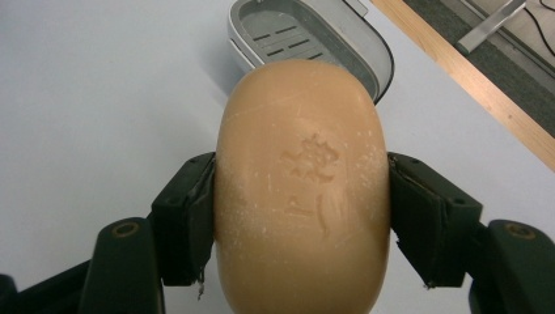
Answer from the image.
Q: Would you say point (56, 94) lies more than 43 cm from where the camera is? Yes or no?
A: no
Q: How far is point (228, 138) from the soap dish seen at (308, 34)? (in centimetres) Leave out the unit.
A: 18.1
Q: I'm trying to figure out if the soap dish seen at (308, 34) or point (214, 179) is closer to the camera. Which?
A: point (214, 179)
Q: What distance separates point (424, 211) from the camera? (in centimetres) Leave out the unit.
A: 7.3
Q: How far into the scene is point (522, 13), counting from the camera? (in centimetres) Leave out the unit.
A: 123.6
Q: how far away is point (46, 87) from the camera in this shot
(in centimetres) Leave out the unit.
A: 21.4
